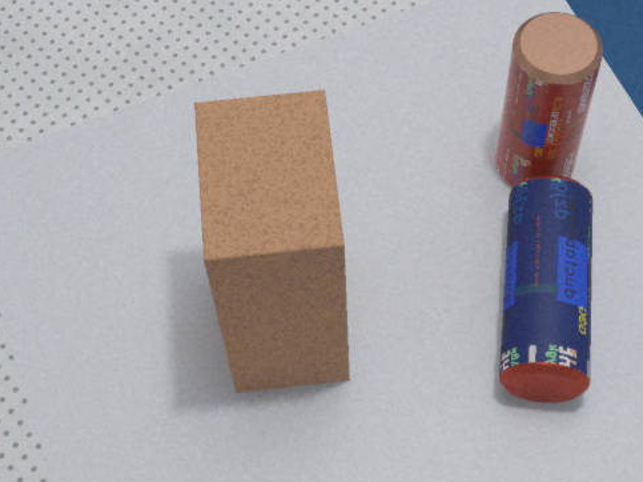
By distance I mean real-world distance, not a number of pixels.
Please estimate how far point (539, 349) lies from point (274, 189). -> 19 cm
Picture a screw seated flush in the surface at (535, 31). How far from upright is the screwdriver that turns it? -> 0°
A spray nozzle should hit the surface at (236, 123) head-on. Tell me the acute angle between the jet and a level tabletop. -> 90°
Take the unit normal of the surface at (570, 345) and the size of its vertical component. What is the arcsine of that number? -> 63°
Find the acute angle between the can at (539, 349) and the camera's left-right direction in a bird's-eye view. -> 83°
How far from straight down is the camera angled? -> 28°
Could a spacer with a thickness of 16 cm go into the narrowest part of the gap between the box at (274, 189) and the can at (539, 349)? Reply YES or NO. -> NO
